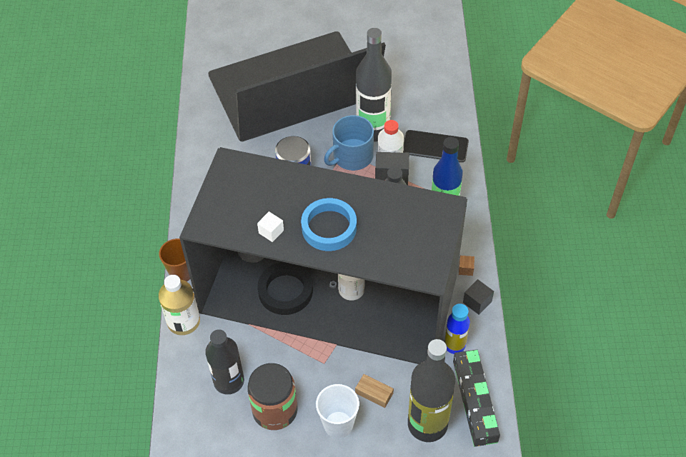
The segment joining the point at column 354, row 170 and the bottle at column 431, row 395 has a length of 2.2 ft.
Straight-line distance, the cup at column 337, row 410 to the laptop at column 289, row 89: 2.3 ft.
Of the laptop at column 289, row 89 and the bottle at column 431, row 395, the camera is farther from the laptop.
